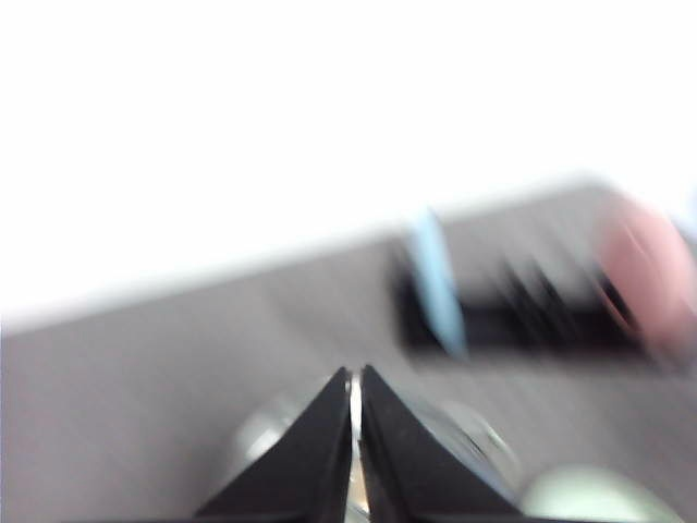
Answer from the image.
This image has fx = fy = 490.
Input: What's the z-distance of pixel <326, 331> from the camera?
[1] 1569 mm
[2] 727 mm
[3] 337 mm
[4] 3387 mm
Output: [2] 727 mm
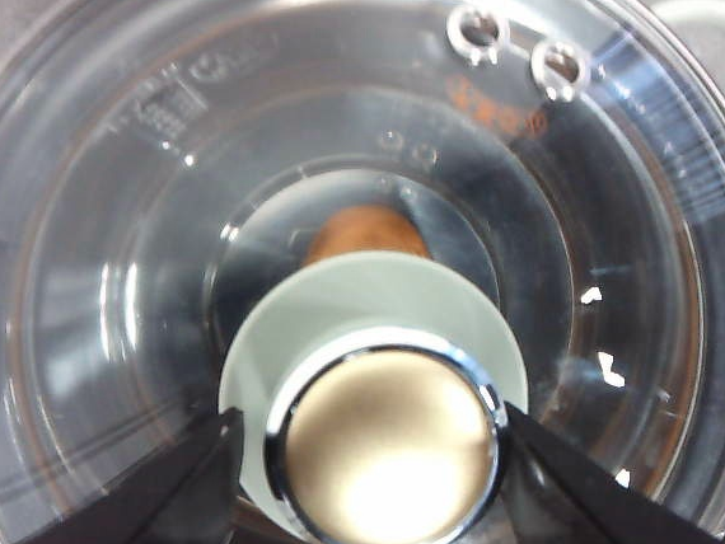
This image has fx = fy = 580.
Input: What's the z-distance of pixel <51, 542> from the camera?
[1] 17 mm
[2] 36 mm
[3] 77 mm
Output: [3] 77 mm
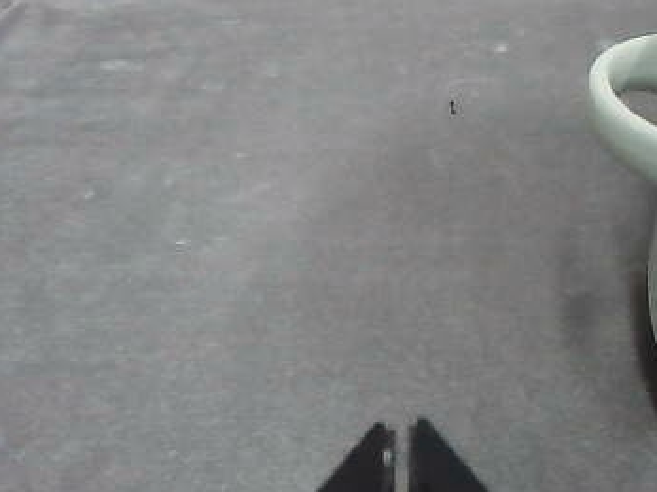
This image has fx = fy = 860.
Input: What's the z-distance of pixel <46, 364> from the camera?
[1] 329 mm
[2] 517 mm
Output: [1] 329 mm
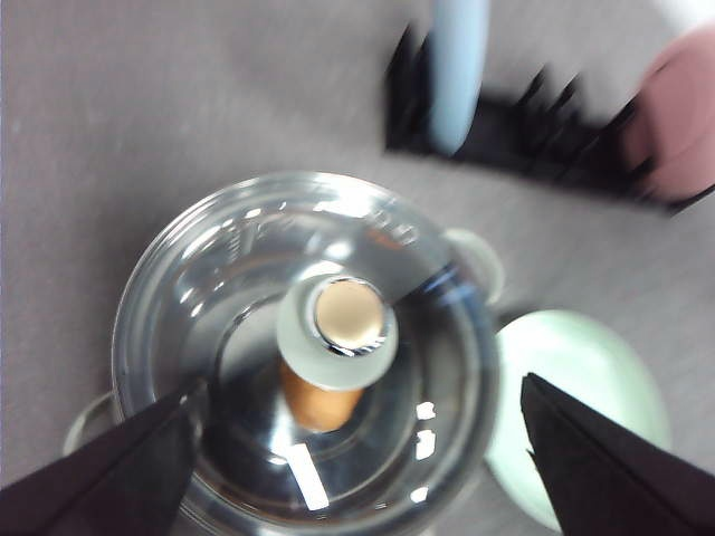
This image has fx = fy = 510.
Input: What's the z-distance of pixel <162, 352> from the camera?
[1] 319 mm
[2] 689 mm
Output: [1] 319 mm
